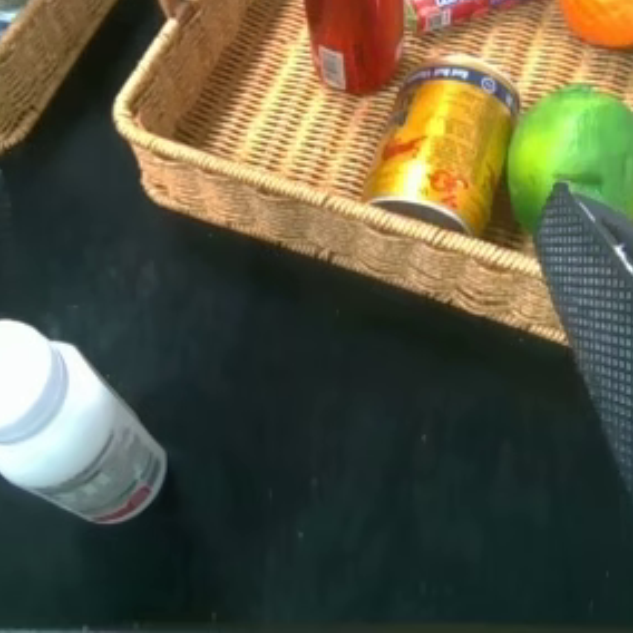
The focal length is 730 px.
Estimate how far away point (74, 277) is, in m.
0.43
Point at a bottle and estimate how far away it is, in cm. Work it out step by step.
Position in the image: (63, 431)
Edges: (33, 492), (95, 369)
Size in the image = sqrt((95 - 33)^2 + (492 - 369)^2) = 138 px
True size ≈ 5.3 cm
Distance = focal length * true size / size in the image = 730 * 5.3 / 138 = 28.0 cm
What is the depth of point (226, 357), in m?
0.39
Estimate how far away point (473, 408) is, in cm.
35.7
